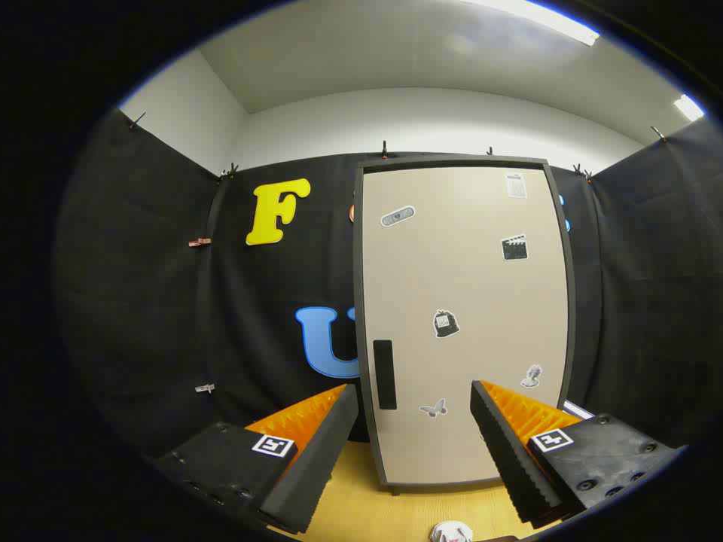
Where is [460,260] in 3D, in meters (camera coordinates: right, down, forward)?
(0.154, -0.021, 0.363)

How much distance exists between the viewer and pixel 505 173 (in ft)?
1.167

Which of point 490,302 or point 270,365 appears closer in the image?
point 490,302

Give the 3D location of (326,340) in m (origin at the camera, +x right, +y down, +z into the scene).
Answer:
(-0.130, 0.276, 0.832)

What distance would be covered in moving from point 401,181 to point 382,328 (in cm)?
29.1

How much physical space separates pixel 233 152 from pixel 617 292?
1944 mm

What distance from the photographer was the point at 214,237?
932 millimetres

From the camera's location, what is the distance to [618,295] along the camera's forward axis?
540mm

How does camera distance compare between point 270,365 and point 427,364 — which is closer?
point 427,364

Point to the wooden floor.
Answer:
[376,512]

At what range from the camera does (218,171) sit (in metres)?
1.046

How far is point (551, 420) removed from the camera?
66 mm

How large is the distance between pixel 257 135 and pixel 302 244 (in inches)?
32.86

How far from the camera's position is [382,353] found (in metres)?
0.378

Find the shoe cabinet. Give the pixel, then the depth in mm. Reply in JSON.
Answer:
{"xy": [462, 324], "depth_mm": 350}

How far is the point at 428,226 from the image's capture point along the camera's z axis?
384mm

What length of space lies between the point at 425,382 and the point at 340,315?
51.4 centimetres

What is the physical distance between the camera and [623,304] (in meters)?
0.511

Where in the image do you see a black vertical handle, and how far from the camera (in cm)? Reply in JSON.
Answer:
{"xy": [384, 374], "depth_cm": 37.3}
